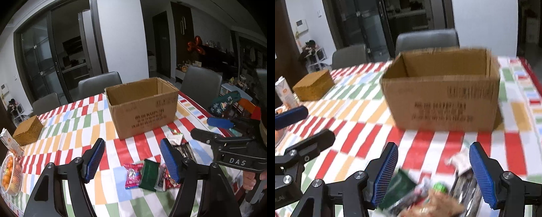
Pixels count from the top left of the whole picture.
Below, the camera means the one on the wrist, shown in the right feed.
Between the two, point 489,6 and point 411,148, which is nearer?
point 411,148

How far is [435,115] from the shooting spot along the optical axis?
1.053 feet

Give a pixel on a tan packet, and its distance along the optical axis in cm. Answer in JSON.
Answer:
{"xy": [434, 209], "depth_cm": 18.2}

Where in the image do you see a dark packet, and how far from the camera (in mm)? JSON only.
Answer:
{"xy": [467, 191], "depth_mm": 222}

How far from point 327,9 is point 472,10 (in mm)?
1753

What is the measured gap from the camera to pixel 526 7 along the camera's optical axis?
2109 millimetres

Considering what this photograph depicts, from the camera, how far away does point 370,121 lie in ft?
1.508

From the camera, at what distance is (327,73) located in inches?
28.43

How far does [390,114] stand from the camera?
0.457 meters

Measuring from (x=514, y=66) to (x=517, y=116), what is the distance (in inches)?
12.17

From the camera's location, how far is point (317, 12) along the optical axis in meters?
1.565

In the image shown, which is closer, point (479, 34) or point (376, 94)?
point (376, 94)

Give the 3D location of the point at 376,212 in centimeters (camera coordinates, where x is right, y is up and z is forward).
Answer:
(-7.0, -19.8, 24.5)

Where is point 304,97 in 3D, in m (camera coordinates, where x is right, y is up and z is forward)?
(-0.592, 0.054, 0.723)

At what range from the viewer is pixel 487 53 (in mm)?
317

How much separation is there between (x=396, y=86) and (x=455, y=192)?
8.77 inches

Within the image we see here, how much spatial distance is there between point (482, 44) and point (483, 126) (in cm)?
123.7

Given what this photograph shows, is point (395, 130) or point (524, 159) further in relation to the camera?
point (395, 130)

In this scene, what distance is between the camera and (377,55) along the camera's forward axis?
1901mm
